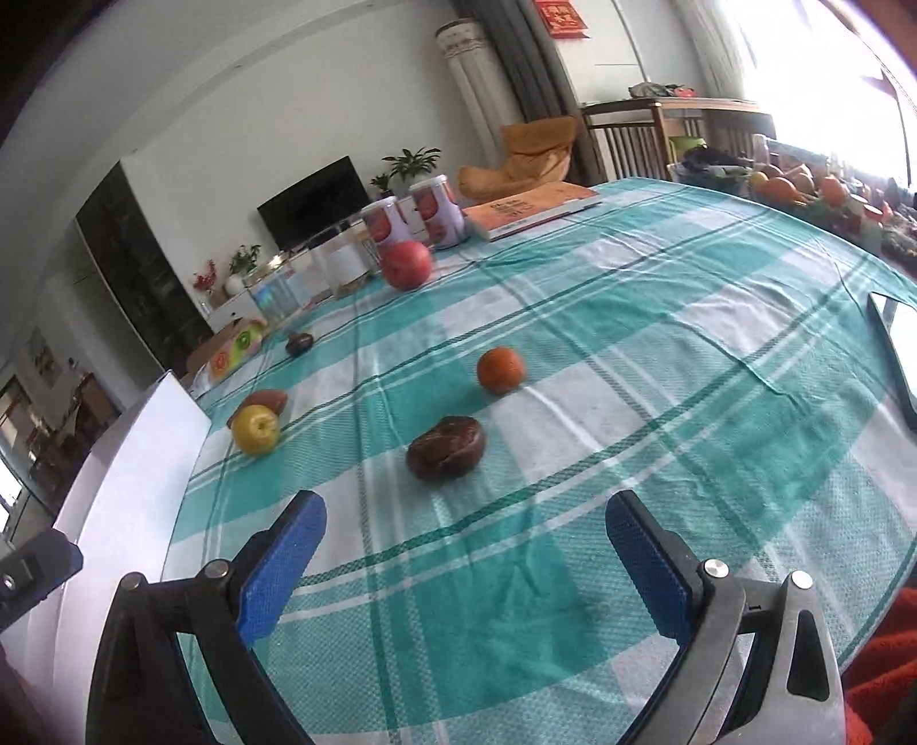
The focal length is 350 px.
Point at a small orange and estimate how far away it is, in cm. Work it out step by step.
Position in the image: (500, 370)
Endpoints: (479, 381), (523, 359)
Size in pixels = sqrt((523 - 479)**2 + (381 - 359)**2) = 49 px
True size ~ 3.3 cm
Distance from the camera = focal length * true size / size in pixels = 350 * 3.3 / 49 = 23.6 cm
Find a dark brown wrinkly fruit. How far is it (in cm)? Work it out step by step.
Position in the image: (447, 447)
Endpoints: (415, 475), (481, 425)
Size in pixels = sqrt((481 - 415)**2 + (475 - 425)**2) = 83 px
True size ~ 4.7 cm
Distance from the camera = focal length * true size / size in pixels = 350 * 4.7 / 83 = 19.8 cm
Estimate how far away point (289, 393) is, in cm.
36.5
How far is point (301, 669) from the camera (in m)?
0.130
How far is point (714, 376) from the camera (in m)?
0.179
